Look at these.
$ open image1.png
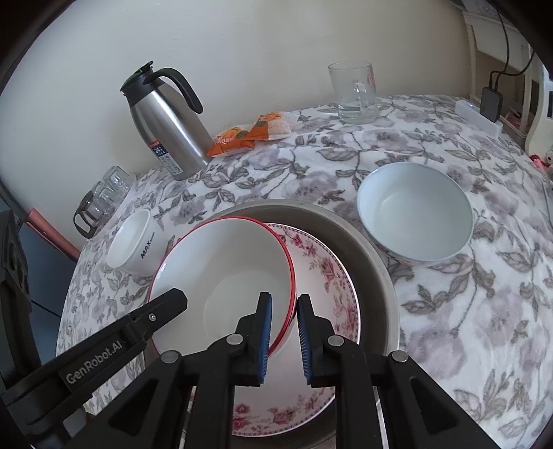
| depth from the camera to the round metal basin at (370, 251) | 145 millimeters |
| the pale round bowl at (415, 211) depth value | 184 millimeters |
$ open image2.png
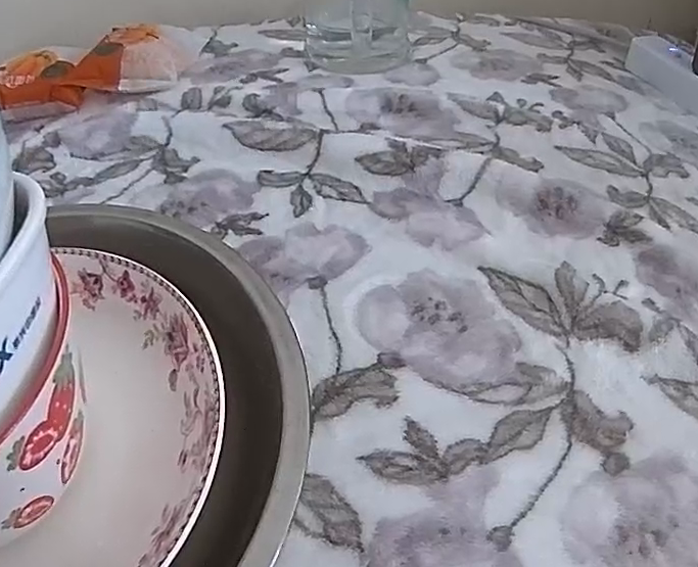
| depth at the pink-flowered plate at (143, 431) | 214 millimeters |
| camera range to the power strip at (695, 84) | 440 millimeters |
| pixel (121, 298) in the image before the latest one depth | 300 millimeters |
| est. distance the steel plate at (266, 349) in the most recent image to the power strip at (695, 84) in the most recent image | 436 millimeters |
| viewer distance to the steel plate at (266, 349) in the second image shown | 204 millimeters |
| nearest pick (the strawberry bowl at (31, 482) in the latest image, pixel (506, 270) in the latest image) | The strawberry bowl at (31, 482) in the latest image |
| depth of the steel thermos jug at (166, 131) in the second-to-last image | 334 millimeters |
